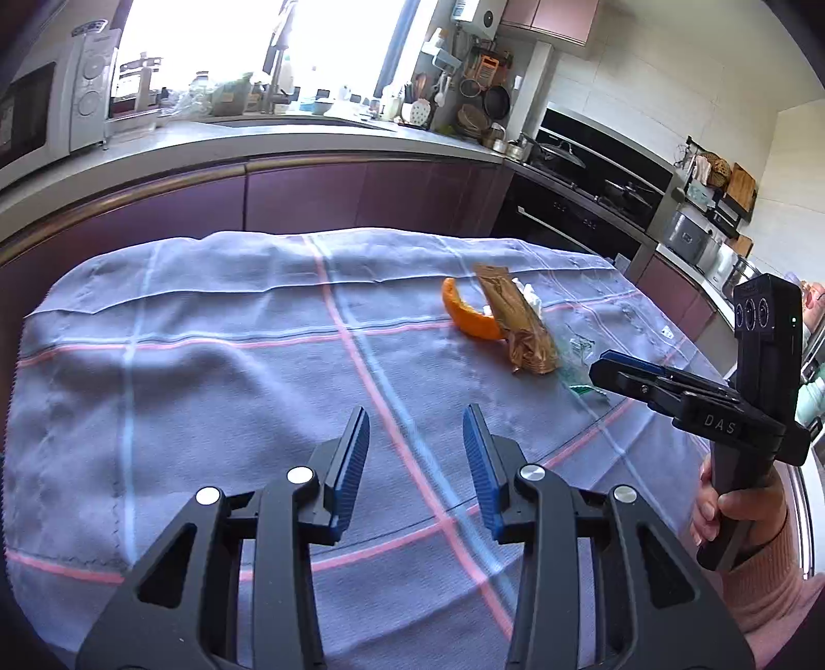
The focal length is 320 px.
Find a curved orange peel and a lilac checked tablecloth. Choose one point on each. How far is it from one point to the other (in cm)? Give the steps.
Curved orange peel: pixel (466, 317), depth ≈ 26.6 cm
Lilac checked tablecloth: pixel (217, 370), depth ≈ 16.8 cm
Gap in the image plane ≈ 17.1 cm
Depth gap = 26.6 - 16.8 = 9.8 cm
Straight-line distance = sqrt(gap in the image plane^2 + depth gap^2) = sqrt(17.1^2 + 9.8^2) = 19.7 cm
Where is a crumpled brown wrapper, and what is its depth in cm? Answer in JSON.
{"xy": [518, 324], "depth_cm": 24.6}
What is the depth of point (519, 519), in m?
0.06
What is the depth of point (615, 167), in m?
1.44
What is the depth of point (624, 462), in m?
0.21
